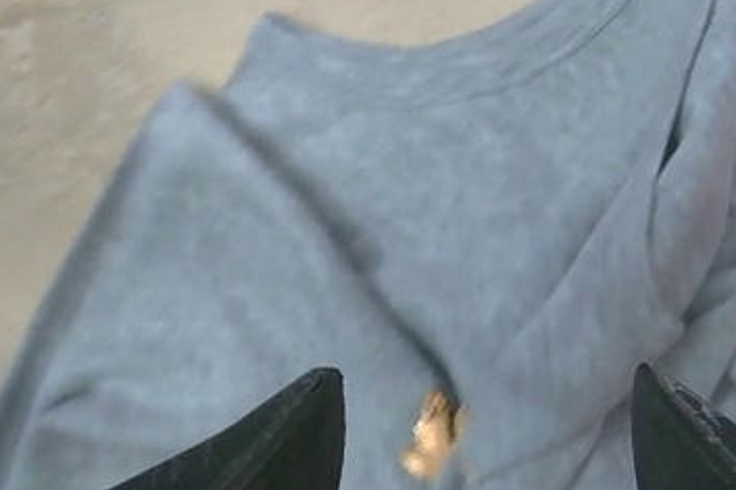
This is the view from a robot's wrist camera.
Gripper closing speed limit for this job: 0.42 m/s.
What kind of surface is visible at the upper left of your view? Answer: A pale beige surface
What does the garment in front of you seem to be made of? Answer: It seems to be made of a soft knitted fabric.
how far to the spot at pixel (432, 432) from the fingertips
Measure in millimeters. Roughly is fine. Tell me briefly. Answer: That's about 113 mm.
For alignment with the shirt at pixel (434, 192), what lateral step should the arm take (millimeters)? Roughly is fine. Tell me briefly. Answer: Close to 18 mm to the left.
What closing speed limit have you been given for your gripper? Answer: 0.42 m/s
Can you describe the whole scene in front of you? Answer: A grey-blue garment with a rounded neckline lies folded and creased on a pale beige surface. A small, shiny gold-coloured object sits on the fabric near the bottom of the view, between two dark gripper fingers. The picture is rather blurry.
